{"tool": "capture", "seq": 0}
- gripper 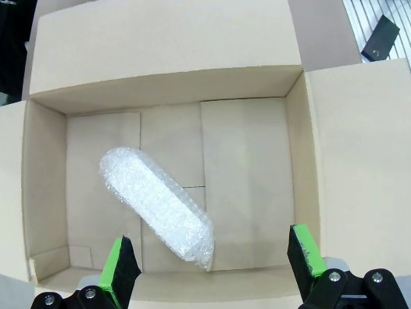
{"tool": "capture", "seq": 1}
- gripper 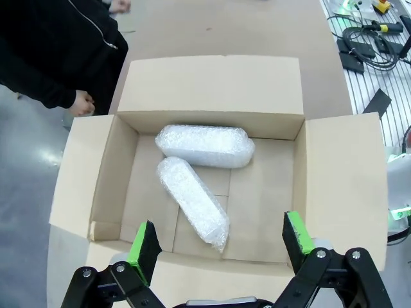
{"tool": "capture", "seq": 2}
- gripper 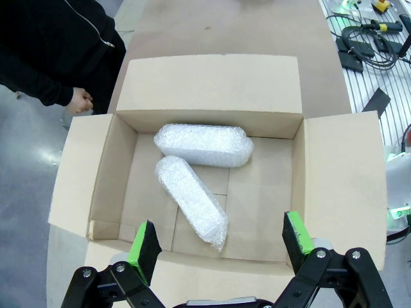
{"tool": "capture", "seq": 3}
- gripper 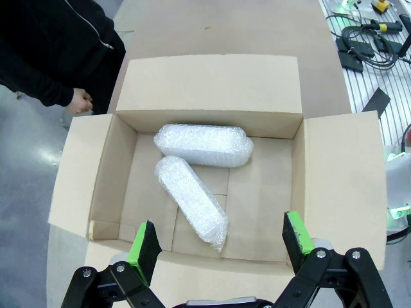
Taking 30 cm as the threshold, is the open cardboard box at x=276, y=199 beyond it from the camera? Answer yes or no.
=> yes
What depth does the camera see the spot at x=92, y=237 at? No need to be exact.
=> Maybe 36 cm.
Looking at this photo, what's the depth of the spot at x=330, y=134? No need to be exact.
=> It's about 33 cm away.
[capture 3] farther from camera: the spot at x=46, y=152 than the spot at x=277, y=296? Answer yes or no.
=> yes
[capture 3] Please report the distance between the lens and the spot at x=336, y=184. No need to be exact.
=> I'd say 30 cm.
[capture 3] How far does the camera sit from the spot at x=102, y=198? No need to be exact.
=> About 40 cm.
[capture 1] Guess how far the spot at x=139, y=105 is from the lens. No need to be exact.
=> Close to 42 cm.
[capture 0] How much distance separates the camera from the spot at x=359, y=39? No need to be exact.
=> About 56 cm from the camera.
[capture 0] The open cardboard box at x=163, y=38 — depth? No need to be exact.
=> The open cardboard box at x=163, y=38 sits about 31 cm away.
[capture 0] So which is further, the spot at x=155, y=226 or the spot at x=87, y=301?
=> The spot at x=155, y=226 is farther.
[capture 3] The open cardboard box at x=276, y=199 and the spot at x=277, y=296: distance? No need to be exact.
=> 19 cm
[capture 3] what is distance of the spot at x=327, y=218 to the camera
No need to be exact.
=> It's about 30 cm away.
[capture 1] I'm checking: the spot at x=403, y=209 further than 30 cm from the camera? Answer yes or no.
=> yes
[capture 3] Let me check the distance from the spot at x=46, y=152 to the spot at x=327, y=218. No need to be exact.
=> Around 210 cm, point to point.
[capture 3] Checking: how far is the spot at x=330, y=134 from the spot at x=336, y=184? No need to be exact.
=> Best guess: 8 cm.
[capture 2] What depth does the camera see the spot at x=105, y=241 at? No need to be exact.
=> That's 39 cm.
